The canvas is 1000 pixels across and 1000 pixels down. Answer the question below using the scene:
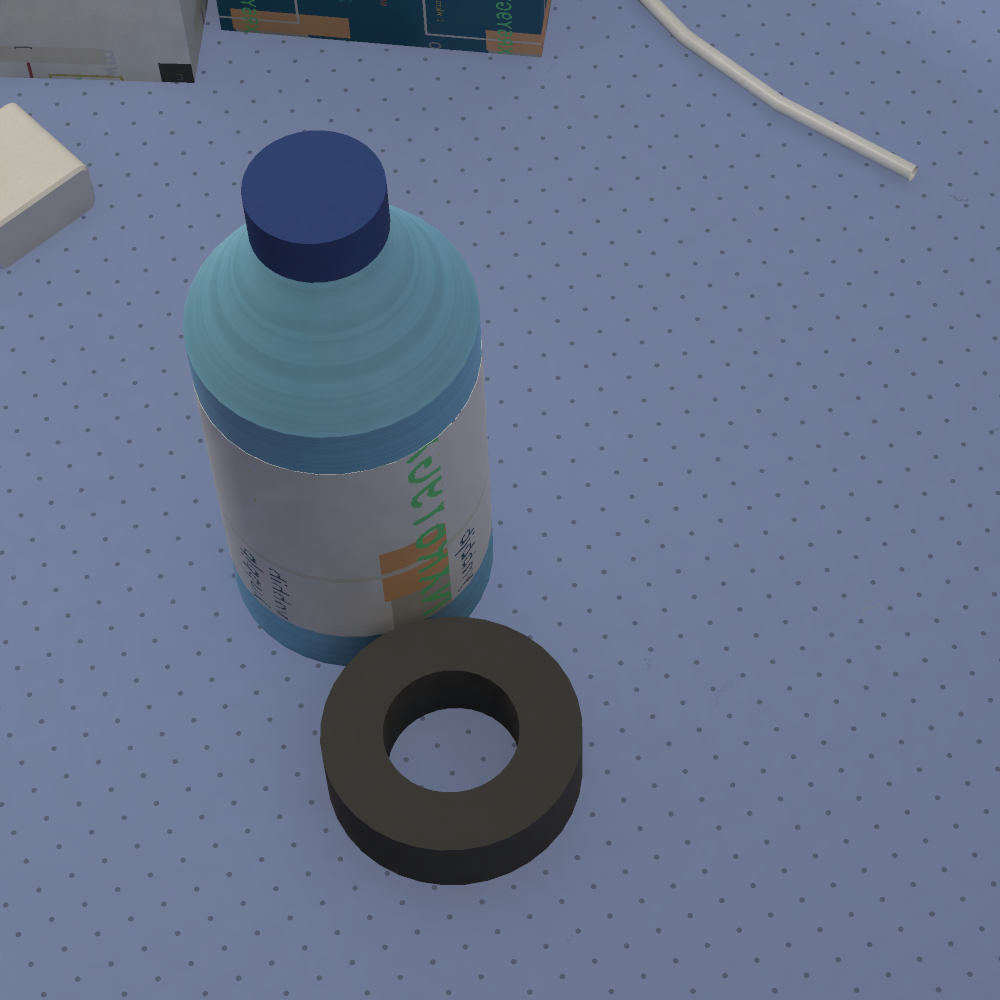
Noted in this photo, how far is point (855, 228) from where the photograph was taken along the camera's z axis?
72.4cm

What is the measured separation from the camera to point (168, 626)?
66.4 centimetres

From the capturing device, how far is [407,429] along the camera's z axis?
577 mm

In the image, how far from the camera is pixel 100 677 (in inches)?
25.85

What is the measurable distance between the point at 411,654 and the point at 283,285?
4.49 inches

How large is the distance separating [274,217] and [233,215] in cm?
18.9

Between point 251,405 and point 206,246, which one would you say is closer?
point 251,405

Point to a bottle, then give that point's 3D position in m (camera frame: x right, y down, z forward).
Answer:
(342, 403), at (-0.033, -0.020, 0.568)

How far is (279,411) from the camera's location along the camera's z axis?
570mm

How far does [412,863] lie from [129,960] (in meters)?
0.069

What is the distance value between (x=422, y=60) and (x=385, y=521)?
0.205 meters

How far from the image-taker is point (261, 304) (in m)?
0.564

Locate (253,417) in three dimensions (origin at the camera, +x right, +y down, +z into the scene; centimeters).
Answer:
(-5.3, -1.8, 57.3)

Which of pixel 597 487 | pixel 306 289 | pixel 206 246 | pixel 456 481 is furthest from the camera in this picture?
pixel 206 246

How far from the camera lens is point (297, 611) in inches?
25.15

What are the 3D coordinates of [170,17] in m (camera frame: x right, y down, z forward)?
(-0.090, -0.132, 0.736)

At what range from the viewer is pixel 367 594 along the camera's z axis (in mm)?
627

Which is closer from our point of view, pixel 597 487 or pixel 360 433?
pixel 360 433
